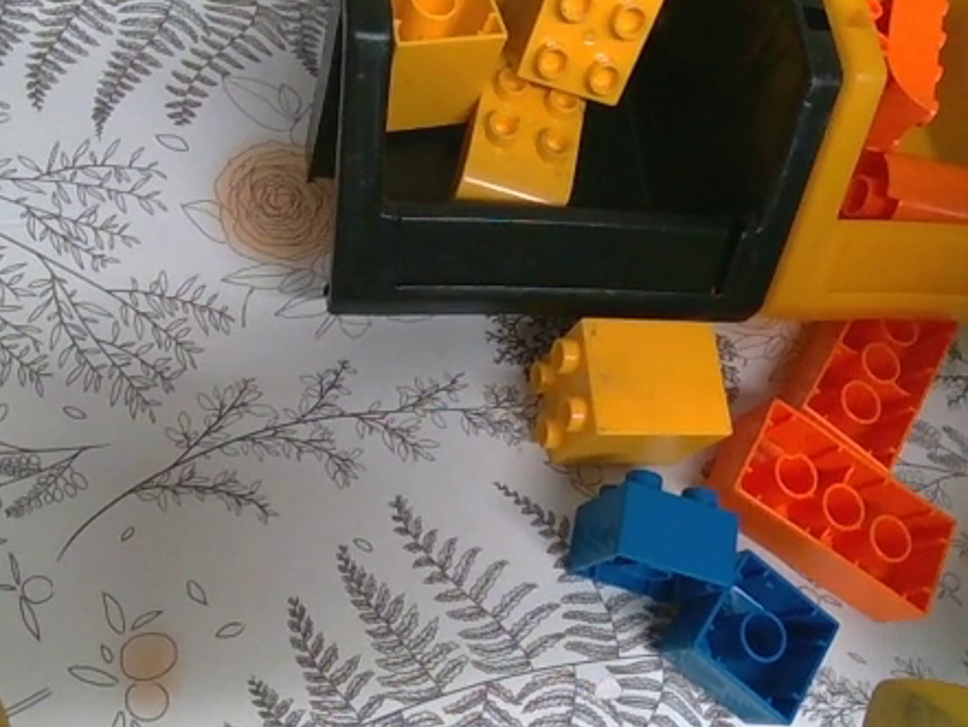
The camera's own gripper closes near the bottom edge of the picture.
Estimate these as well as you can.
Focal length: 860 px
how much up/down does the arm need to go, in the gripper's frame, to face the black bin at [545, 262] straight on The black bin at [545, 262] is 1.2 cm up.
Is the yellow brick less than 20 cm from the gripper's fingertips? Reply YES or NO. YES
The black bin at [545, 262], left or right of the fingertips, and how much? Approximately 2.9 cm right.
lateral offset of the orange-yellow bin at [951, 269] from the gripper fingers? Roughly 15.0 cm right.
What is the distance between the camera and the black bin at [545, 262]? 21.3 cm or so.
Quick check: fingertips to the orange-yellow bin at [951, 269], along the approach axis, how far? Still 16.8 cm.
